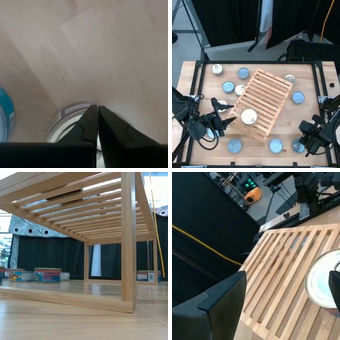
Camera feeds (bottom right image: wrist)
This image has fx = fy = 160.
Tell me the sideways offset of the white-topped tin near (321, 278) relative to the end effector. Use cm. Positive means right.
5.4
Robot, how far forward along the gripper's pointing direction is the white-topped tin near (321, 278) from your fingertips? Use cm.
8.8
